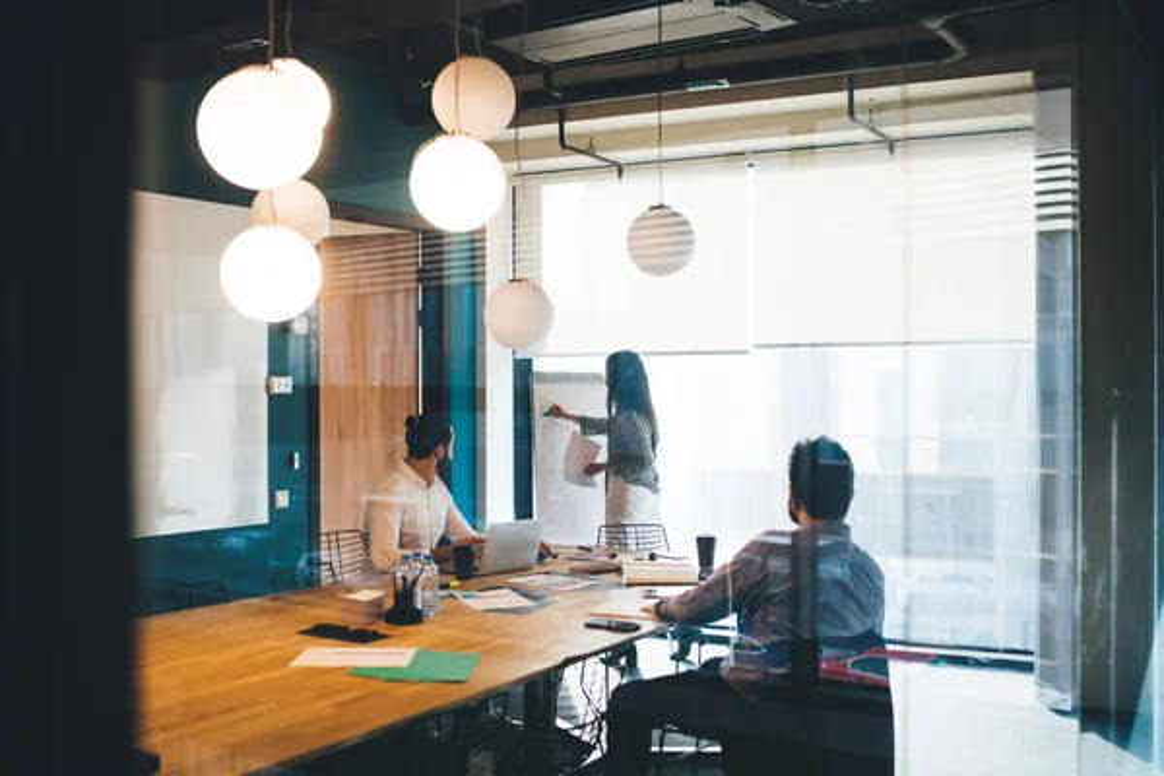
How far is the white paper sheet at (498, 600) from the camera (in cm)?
336.9
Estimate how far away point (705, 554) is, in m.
3.73
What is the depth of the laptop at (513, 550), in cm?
379.1
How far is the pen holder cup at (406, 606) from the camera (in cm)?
304.1
